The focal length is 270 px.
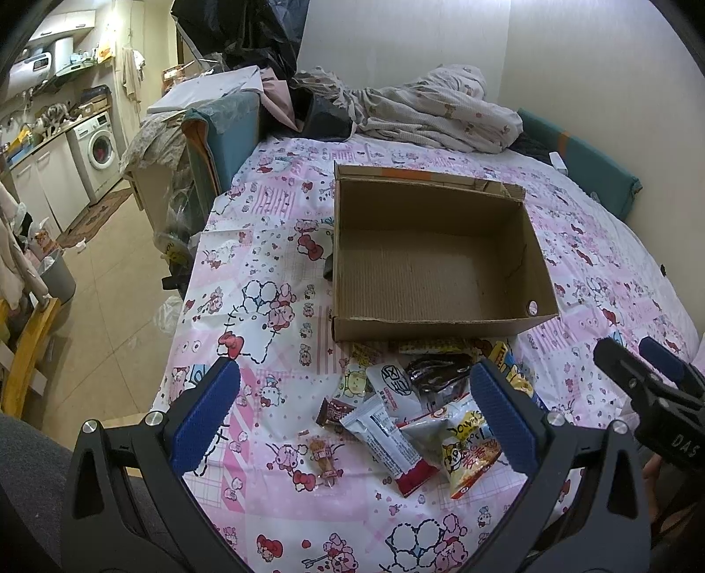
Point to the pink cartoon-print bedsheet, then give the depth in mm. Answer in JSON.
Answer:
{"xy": [264, 309], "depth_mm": 355}

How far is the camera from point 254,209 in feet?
1.669

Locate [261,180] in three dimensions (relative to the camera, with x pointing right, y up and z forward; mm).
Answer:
(-210, 233, 563)

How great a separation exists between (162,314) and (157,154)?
0.624 metres

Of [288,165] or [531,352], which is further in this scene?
[288,165]

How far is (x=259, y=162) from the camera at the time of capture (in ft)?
2.224

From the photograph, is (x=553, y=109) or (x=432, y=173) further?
(x=553, y=109)

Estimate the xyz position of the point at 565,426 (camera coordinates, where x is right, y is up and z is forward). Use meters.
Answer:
(0.063, -0.043, 0.054)

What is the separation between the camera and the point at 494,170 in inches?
31.27

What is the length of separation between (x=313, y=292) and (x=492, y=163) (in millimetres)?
946

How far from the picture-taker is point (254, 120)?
28.33 inches

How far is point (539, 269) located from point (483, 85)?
50.88 inches

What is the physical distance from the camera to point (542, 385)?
0.286 meters

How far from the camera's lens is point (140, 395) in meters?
0.661

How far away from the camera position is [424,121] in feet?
3.015

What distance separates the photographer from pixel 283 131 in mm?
896

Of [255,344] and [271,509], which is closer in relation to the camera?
[271,509]

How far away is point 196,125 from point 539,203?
911mm
